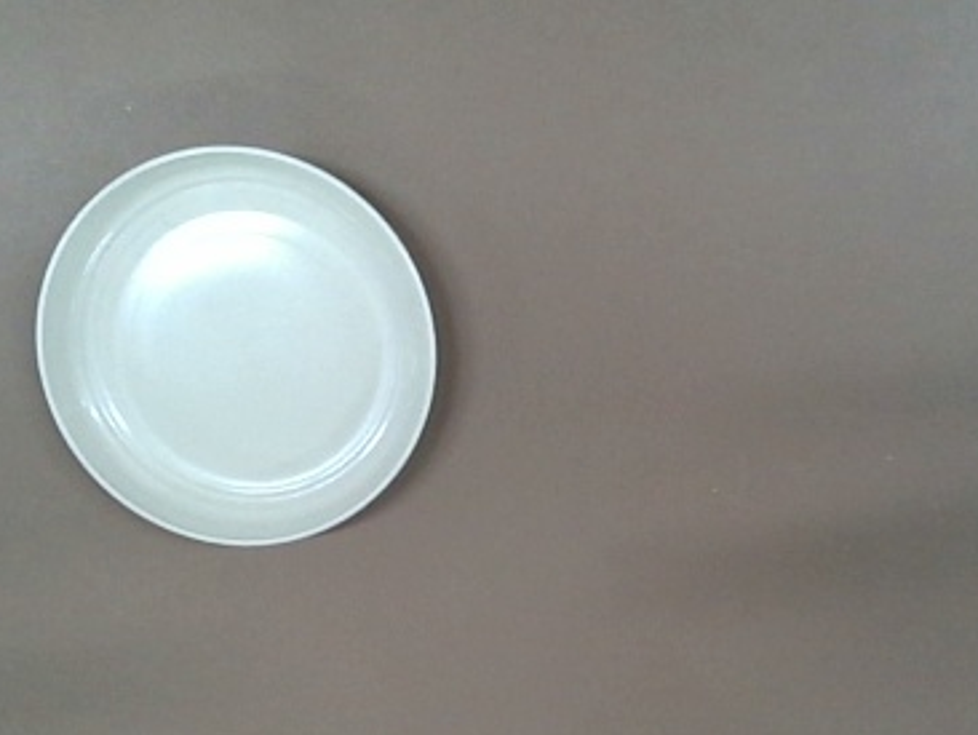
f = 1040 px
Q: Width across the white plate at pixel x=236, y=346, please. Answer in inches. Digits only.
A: 7.8
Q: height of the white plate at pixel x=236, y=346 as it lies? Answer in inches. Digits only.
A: 0.8
